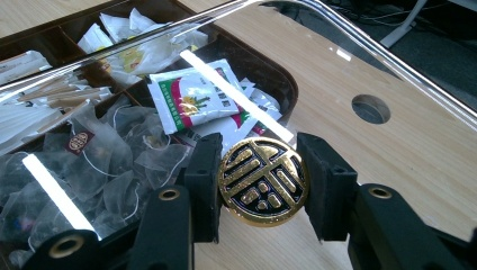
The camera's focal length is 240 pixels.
Does the round black-and-gold knob have a width larger than 1.9 cm? Format: JSON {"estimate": true}
what depth is the round black-and-gold knob at
(in centimetres) Format: JSON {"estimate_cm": 8.7}
How much distance separates the camera from the white packet near (191, 102) in centimetres? Format: JSON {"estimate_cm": 21.6}
